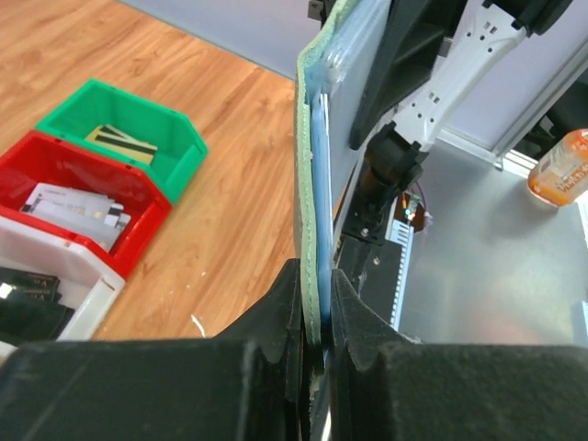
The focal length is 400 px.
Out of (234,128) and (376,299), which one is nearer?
(376,299)

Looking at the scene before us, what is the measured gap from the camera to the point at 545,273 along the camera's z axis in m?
0.691

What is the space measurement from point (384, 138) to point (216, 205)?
0.872ft

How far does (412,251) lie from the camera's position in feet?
2.105

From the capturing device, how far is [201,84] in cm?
74.7

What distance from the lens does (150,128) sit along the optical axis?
601mm

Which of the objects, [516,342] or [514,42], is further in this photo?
[516,342]

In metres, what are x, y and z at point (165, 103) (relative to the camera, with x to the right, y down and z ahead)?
(-0.218, -0.200, 0.695)

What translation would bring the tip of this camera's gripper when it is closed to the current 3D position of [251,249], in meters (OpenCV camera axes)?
(-0.069, 0.021, 0.418)

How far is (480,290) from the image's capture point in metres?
0.628

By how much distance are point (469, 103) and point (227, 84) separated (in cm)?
50.0

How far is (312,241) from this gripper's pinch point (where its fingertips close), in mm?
50

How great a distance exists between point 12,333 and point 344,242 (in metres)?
0.420

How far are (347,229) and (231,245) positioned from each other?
0.185 metres

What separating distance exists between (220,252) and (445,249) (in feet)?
1.234

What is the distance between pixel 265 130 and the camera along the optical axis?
72.1 cm

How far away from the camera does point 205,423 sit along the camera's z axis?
0.101ft

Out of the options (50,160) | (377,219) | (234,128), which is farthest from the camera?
(234,128)

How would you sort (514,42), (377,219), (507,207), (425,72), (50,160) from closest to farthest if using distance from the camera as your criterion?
(425,72) → (514,42) → (50,160) → (377,219) → (507,207)

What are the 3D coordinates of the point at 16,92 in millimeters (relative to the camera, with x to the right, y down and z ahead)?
(-420, -194, 626)

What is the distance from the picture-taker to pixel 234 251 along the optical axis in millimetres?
559

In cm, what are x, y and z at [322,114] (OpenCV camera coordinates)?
(0.8, -2.8, 10.4)

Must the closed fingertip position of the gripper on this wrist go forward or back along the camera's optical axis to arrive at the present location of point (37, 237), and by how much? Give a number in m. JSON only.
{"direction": "forward", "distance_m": 0.273}

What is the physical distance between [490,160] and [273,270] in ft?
1.926

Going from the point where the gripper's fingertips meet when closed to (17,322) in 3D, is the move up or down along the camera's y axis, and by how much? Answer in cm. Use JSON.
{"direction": "down", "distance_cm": 8.4}

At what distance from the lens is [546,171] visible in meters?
0.779
